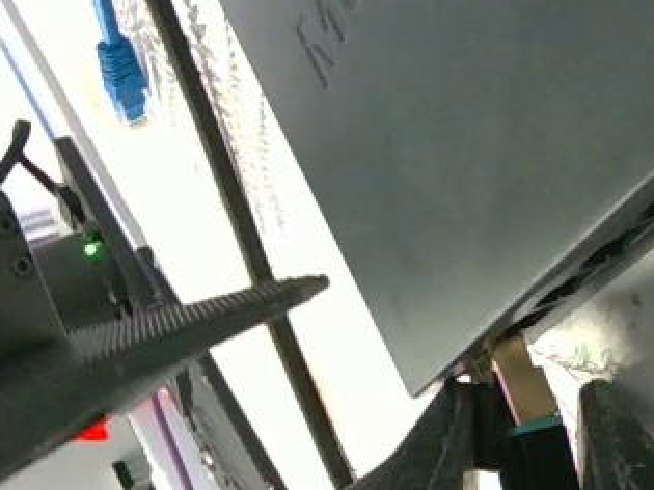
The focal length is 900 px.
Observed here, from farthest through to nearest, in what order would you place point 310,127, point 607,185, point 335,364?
point 335,364, point 310,127, point 607,185

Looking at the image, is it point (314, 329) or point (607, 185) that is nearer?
point (607, 185)

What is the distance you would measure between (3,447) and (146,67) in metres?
0.212

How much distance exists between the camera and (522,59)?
3.52 inches

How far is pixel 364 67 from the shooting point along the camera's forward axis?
0.401 feet

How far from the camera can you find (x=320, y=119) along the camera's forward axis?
140 mm

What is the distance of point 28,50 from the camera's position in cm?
65.7

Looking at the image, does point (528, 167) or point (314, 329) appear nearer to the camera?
point (528, 167)

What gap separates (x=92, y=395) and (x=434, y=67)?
10.2 cm

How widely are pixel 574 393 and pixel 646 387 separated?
0.022m

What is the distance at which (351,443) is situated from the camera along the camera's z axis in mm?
293

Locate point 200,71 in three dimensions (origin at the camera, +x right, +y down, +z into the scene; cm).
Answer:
(-3.7, -5.3, 29.5)

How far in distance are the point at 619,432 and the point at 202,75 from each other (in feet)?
0.709

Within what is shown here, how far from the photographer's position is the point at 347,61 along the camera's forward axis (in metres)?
0.126

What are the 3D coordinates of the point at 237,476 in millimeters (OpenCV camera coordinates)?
(-46, 127, 508)

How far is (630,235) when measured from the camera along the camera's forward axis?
0.094m

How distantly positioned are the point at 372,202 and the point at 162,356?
0.211 feet

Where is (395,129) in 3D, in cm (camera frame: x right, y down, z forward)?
(0.9, -1.5, 12.0)

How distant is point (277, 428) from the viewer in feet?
1.263

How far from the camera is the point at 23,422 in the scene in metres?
0.176

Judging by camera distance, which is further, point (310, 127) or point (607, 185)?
point (310, 127)

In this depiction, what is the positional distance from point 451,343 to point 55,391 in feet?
0.274

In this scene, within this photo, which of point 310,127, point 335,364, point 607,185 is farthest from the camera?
point 335,364
